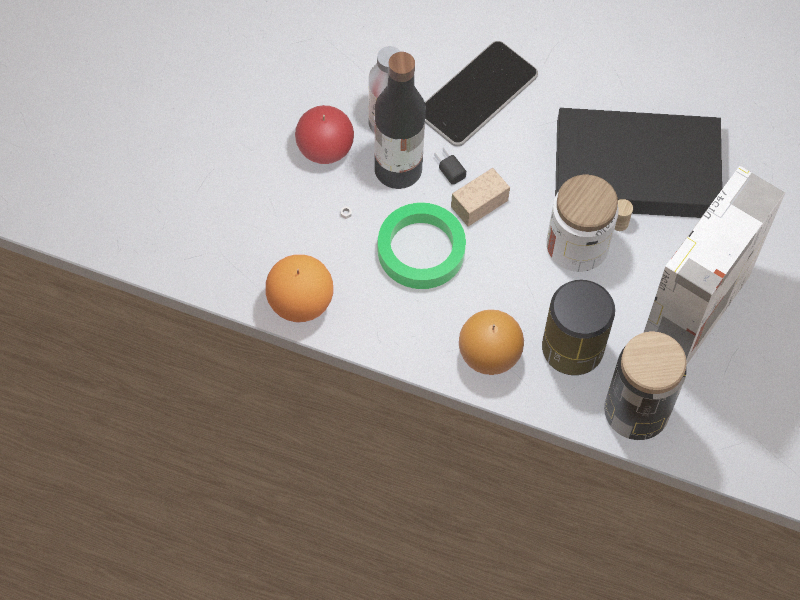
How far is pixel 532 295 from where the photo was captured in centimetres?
210.9

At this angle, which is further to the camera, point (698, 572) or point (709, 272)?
point (698, 572)

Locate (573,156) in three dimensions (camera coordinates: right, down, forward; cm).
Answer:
(21.3, -17.7, 215.8)

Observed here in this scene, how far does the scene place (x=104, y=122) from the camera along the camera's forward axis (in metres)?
2.21

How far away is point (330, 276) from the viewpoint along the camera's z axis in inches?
81.04

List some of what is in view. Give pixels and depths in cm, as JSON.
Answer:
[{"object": "box", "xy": [644, 157], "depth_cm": 216.0}]

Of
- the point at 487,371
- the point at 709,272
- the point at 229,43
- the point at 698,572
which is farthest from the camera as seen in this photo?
the point at 698,572

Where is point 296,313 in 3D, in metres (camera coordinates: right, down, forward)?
(-0.120, 0.016, 2.039)

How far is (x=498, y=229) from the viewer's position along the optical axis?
84.59 inches

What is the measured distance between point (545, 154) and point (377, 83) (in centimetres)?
24.0

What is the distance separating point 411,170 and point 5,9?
1.930 feet

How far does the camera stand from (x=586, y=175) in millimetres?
2053

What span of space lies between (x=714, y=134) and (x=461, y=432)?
85.1cm

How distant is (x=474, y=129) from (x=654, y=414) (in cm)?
46.3

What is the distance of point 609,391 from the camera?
78.49 inches

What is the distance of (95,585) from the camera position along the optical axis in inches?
107.52

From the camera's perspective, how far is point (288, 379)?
9.494ft

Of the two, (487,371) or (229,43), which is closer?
(487,371)
